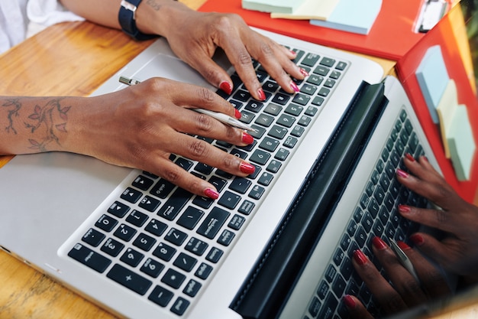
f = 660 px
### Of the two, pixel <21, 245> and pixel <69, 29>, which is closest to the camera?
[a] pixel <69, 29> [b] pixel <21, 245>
b

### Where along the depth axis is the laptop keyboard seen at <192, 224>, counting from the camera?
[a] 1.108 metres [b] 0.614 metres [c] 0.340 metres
b

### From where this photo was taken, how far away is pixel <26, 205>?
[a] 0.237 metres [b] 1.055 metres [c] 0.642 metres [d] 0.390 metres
c

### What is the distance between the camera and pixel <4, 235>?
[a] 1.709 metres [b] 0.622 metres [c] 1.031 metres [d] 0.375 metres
b

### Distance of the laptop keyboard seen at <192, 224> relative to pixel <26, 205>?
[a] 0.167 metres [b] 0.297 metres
a

